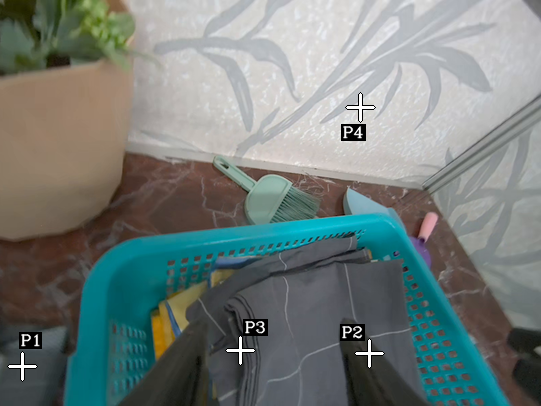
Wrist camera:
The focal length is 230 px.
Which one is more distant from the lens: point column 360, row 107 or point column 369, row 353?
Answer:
point column 360, row 107
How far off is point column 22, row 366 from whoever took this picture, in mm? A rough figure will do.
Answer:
177
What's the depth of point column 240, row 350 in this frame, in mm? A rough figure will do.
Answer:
183
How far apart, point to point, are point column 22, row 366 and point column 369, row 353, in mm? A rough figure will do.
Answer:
259
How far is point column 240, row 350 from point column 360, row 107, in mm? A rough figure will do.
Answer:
409
